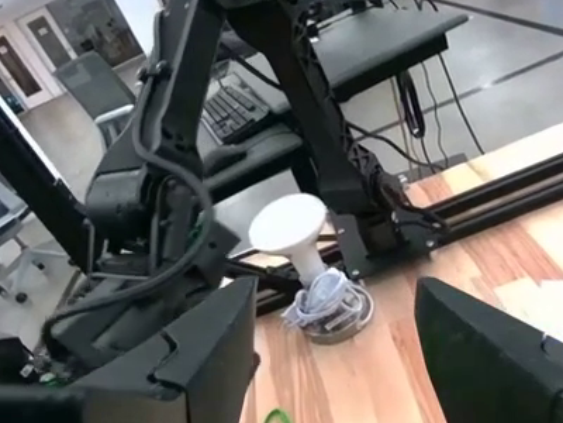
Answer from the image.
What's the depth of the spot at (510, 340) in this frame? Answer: Approx. 70 millimeters.
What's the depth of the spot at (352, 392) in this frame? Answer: Approx. 501 millimeters.
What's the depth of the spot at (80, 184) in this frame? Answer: Approx. 3833 millimeters.
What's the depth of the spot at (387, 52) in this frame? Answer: Approx. 968 millimeters.
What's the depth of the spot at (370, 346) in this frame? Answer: Approx. 543 millimeters.
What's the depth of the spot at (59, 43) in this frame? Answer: Approx. 4866 millimeters.
